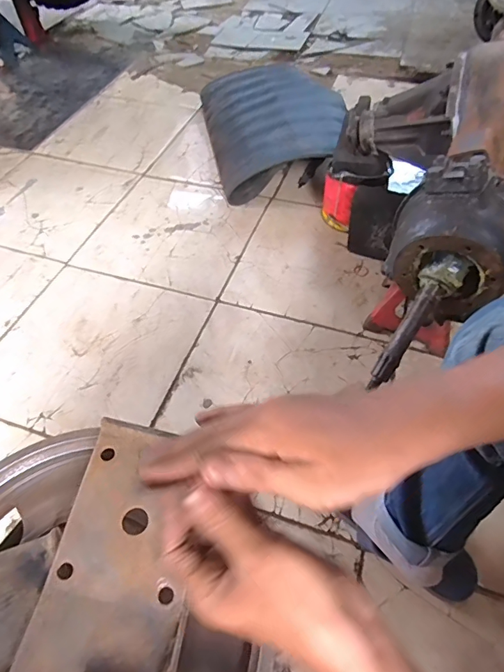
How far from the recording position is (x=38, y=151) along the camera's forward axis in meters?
1.388

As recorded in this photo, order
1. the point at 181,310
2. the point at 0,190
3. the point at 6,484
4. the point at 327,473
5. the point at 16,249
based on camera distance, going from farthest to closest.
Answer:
the point at 0,190
the point at 16,249
the point at 181,310
the point at 6,484
the point at 327,473

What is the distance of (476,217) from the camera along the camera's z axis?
0.545 metres

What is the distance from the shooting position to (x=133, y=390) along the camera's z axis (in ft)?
2.786

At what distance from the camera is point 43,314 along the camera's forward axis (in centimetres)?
98.6

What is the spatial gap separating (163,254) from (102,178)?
40.3 cm

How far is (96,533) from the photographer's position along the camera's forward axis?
1.121 feet

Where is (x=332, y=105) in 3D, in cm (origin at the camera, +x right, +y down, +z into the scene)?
(22.9, -65.5, 124.7)

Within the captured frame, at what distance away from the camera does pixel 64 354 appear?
35.79 inches

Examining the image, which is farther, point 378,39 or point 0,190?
point 378,39

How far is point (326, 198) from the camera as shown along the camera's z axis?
1112 millimetres

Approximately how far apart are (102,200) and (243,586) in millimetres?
1198

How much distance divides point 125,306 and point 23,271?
0.293m

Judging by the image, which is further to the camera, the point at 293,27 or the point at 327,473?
the point at 293,27

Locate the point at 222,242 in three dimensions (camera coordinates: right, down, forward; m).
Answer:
(-0.076, -0.239, 1.123)

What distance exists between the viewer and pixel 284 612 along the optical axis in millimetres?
235

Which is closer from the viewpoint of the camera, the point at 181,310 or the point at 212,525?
the point at 212,525

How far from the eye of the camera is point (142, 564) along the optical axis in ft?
1.111

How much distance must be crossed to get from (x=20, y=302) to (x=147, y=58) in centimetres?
130.9

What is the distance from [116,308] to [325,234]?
0.554 m

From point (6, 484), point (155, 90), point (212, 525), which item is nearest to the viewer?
point (212, 525)

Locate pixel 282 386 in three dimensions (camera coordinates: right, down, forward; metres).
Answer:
(0.059, 0.098, 0.852)

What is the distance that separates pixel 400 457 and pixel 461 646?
548 mm
